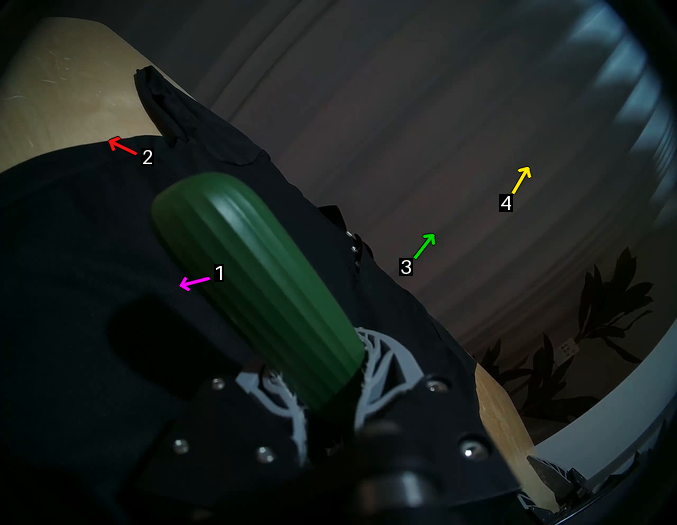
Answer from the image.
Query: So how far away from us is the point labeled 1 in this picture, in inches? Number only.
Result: 4.6
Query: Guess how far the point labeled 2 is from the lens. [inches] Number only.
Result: 5.4
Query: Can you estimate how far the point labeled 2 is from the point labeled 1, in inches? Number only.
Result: 4.5
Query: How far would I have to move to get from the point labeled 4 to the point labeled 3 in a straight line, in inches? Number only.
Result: 18.5
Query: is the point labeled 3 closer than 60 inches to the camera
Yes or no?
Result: Yes
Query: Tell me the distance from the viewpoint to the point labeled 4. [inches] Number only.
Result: 36.8
